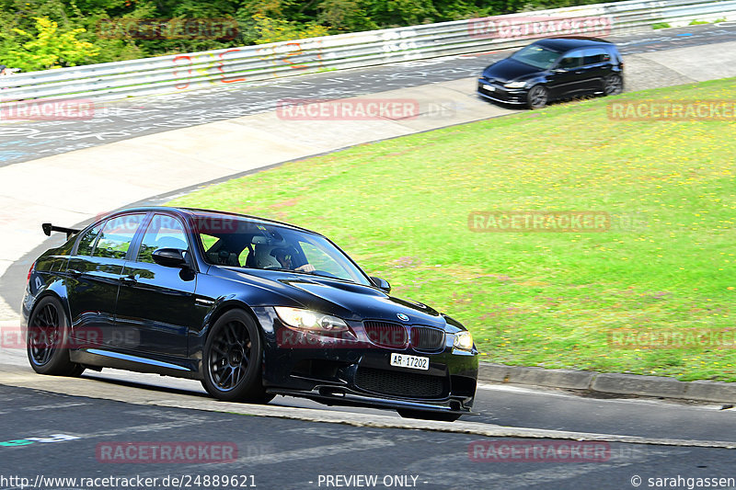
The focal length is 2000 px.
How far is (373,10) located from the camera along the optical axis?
78.9 m

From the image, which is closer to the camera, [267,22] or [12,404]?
[12,404]

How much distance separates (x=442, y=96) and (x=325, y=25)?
2365 cm

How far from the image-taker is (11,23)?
6912 cm

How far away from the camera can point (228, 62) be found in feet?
196

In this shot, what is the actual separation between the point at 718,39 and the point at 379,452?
58.5m

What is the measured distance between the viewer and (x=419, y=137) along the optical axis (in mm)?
47500

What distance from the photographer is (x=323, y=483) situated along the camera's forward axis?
10539 mm

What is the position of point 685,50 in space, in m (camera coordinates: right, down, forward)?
(10.33, -6.34, 64.94)

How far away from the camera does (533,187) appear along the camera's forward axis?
1442 inches

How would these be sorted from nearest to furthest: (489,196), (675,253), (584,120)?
1. (675,253)
2. (489,196)
3. (584,120)

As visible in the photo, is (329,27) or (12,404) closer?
(12,404)

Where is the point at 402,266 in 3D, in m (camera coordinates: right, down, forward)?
(0.50, 0.30, 28.72)

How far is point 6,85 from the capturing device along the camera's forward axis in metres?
52.2

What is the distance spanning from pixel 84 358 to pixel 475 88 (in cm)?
4086

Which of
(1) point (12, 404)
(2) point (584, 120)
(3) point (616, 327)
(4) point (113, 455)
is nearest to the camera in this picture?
(4) point (113, 455)

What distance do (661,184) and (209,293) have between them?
21.4m

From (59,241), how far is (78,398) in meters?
19.2

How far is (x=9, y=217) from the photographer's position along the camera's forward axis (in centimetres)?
3509

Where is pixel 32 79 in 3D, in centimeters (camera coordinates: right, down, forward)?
(-884, -437, 5266)

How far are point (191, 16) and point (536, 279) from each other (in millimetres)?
50584

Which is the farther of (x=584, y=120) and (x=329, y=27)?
(x=329, y=27)

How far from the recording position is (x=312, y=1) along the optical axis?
3135 inches
